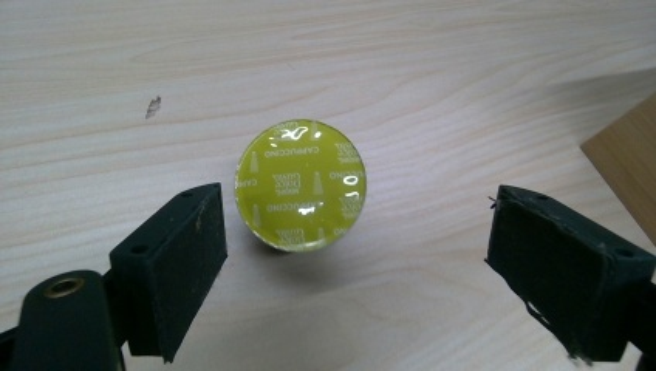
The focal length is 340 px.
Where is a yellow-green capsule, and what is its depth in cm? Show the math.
Location: (300, 186)
Opposite edges: (253, 233), (347, 139)
Span in the image = sqrt((347 - 253)**2 + (233 - 139)**2) = 133 px
True span ~ 4.9 cm
Depth = focal length * true span / span in the image = 340 * 4.9 / 133 = 12.5 cm
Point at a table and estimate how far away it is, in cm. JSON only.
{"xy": [403, 70], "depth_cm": 22.7}
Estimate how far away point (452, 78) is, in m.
0.23
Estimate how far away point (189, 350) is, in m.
0.13
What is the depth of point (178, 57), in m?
0.20
